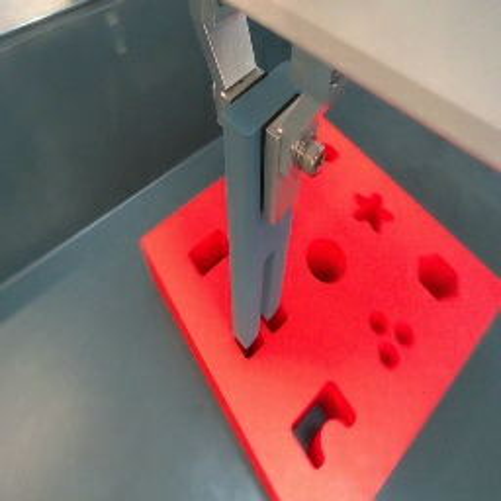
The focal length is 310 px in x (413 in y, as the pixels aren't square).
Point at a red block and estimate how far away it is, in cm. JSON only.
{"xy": [382, 308], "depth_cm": 24.6}
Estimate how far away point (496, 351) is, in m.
0.28
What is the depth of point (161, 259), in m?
0.27
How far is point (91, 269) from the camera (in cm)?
32.0
